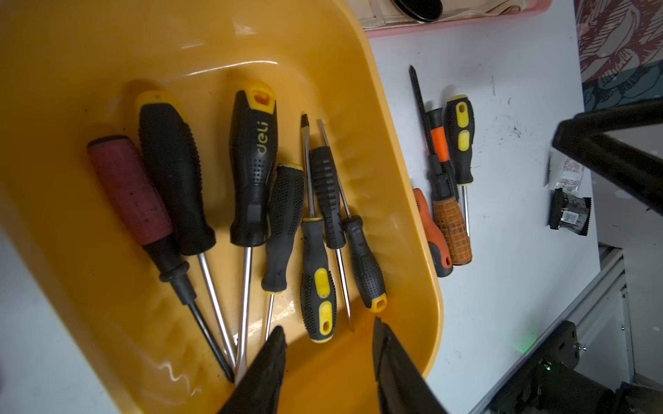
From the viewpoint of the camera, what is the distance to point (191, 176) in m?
0.129

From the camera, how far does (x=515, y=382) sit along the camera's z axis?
0.994 feet

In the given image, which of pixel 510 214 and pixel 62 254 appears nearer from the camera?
pixel 62 254

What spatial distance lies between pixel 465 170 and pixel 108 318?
276mm

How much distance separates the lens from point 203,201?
152mm

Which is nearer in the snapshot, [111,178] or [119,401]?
[119,401]

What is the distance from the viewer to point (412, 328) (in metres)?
0.169

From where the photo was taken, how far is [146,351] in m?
0.110

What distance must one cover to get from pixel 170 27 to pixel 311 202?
0.119 meters

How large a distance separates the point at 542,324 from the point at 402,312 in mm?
313

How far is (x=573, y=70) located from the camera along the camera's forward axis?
349mm

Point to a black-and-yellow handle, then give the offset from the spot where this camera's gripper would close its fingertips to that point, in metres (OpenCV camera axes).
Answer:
(319, 286), offset (-0.007, 0.005, 0.068)

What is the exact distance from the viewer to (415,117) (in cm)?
22.5

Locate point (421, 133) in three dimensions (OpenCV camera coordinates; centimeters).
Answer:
(9.1, -6.4, 22.9)

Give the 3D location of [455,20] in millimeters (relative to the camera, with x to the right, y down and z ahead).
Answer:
(125, -170, 230)

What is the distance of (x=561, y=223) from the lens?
32.8cm

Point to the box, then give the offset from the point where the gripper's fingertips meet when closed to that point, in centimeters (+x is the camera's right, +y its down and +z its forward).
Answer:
(215,43), offset (-6.7, -13.7, 4.0)

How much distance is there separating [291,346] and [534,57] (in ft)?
1.418

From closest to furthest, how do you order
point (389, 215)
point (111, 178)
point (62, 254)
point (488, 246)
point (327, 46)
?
point (62, 254) < point (111, 178) < point (327, 46) < point (389, 215) < point (488, 246)
